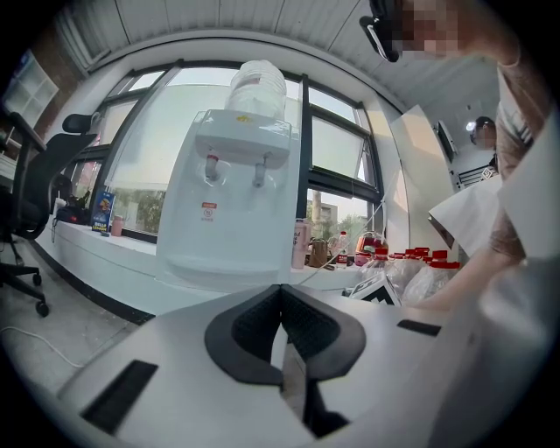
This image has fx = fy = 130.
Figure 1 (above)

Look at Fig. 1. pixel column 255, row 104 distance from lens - 35.2 cm.
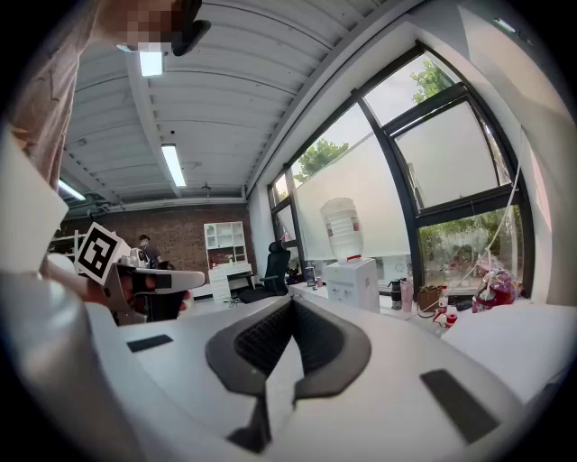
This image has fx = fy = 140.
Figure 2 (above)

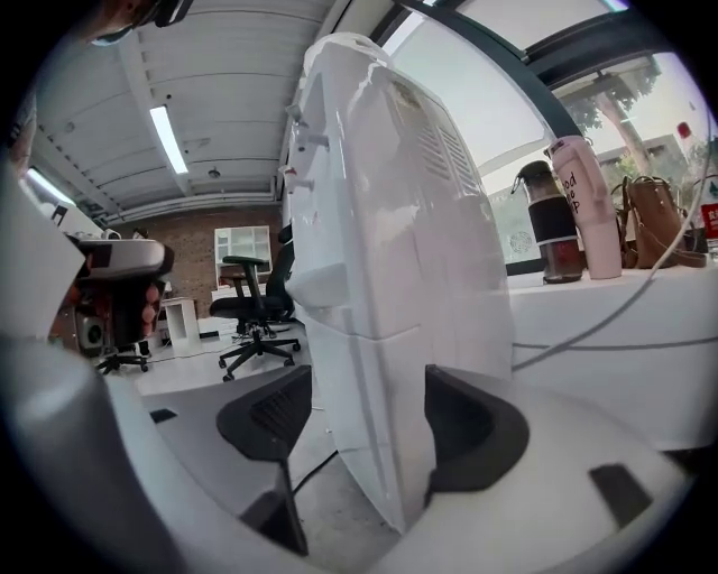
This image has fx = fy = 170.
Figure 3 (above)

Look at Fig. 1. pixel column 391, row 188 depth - 106.7 cm.
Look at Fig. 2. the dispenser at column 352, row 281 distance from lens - 79.9 cm.
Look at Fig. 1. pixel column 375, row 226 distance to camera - 120.5 cm.
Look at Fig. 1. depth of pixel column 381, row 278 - 15.3 cm.
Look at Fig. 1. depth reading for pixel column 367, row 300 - 14.5 cm.
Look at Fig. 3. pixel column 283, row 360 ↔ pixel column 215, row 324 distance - 239.8 cm.
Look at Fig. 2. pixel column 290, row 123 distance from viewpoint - 162.4 cm.
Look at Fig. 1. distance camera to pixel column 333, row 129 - 123.3 cm.
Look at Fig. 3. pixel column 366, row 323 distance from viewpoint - 11.0 cm.
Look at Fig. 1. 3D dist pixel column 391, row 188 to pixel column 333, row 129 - 87.7 cm.
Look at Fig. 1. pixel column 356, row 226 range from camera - 128.1 cm.
